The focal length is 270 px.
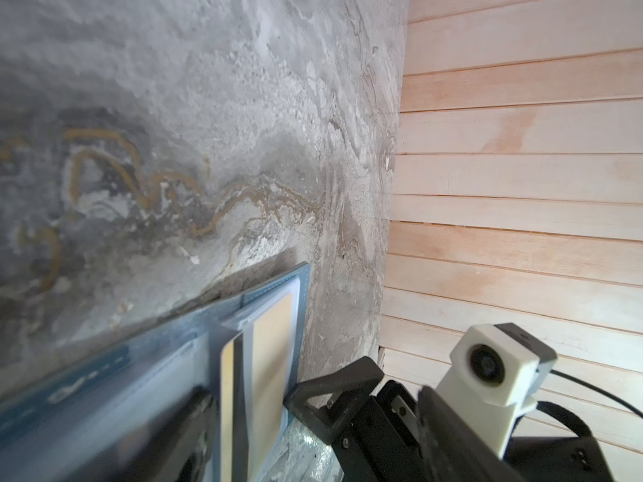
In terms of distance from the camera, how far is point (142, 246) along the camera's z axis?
7.6cm

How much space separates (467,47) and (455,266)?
13.64 inches

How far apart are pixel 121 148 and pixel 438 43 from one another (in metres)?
0.535

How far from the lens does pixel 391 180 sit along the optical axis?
1.440ft

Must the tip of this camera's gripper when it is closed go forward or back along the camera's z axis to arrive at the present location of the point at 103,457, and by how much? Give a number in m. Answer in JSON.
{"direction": "back", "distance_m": 0.034}

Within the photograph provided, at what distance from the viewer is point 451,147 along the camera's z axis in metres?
0.484

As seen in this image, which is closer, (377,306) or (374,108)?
(374,108)

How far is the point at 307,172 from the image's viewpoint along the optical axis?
6.45 inches

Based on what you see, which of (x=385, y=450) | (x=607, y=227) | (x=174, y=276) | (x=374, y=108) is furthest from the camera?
(x=607, y=227)

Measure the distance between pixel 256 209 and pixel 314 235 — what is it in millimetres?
69

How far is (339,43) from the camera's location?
0.187 metres

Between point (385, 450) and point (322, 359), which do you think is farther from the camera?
point (322, 359)

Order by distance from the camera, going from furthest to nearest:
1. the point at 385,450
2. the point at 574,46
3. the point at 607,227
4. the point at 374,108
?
the point at 607,227
the point at 574,46
the point at 374,108
the point at 385,450

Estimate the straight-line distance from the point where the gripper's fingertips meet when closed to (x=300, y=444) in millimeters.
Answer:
149

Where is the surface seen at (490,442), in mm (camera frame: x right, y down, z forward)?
(97, 109, 156)

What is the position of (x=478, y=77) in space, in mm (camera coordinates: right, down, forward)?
(250, -244, 448)

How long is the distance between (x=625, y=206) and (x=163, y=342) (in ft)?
2.008

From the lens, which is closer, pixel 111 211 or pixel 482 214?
pixel 111 211

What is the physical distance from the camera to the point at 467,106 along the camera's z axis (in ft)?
1.516

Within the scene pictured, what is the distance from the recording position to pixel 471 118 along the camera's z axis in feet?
1.524

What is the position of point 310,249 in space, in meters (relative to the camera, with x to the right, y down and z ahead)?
(-0.008, 0.006, 0.181)

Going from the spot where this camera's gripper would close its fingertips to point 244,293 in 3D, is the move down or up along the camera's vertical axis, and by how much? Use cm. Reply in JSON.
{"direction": "up", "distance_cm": 3.3}

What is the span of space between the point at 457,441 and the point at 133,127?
112mm

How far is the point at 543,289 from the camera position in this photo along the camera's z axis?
0.486 metres

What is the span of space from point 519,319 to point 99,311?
2.057ft

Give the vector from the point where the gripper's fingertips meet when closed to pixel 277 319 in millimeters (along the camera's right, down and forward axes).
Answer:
(-18, -19, 35)

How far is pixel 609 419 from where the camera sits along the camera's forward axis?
1.615 feet
